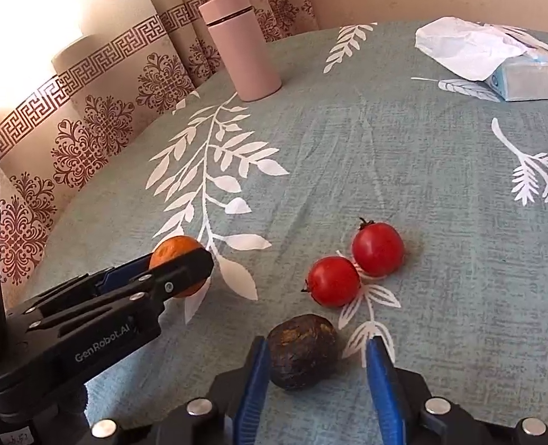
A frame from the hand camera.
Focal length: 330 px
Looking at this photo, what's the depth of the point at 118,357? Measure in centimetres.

11.1 centimetres.

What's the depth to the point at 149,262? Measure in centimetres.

20.8 centimetres.

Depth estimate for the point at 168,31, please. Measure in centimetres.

55.2 centimetres.

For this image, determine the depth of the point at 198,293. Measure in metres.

0.220 metres.

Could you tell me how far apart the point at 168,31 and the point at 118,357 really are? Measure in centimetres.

64.2 centimetres.

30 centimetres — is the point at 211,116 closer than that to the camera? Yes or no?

No.

